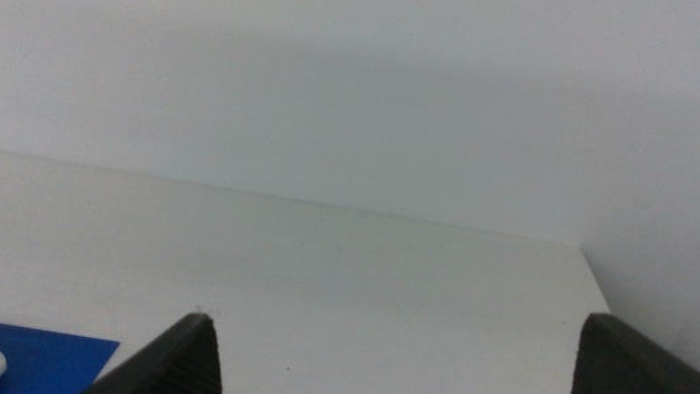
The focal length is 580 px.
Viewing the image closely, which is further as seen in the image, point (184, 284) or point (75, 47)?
point (75, 47)

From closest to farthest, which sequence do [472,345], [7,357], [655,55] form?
[7,357]
[472,345]
[655,55]

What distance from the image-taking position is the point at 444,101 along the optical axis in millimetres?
606

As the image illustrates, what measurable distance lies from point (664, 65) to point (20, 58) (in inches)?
25.85

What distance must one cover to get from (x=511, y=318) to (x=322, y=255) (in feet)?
0.595

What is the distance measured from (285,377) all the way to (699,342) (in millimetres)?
523

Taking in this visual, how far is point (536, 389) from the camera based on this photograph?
418mm

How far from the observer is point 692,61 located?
0.571 metres

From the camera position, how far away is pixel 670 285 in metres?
0.670

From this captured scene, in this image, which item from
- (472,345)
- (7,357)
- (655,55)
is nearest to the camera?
(7,357)

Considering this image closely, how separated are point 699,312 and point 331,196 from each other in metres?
0.448

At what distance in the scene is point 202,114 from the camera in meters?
0.634

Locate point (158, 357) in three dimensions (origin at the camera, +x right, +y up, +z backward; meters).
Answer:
(-0.031, -0.026, -0.094)

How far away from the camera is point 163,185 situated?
652 millimetres

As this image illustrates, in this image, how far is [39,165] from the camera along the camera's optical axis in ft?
2.170

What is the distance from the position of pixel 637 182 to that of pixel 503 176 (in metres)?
0.140

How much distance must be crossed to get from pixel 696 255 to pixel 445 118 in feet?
1.070

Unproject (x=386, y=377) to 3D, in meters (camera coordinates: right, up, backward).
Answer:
(0.025, -0.127, -0.409)

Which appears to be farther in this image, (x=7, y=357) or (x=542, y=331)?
(x=542, y=331)

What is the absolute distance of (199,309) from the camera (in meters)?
0.457

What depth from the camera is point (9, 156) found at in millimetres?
672

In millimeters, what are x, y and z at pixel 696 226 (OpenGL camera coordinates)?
(380, -32, -638)

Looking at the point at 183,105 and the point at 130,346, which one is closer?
the point at 130,346
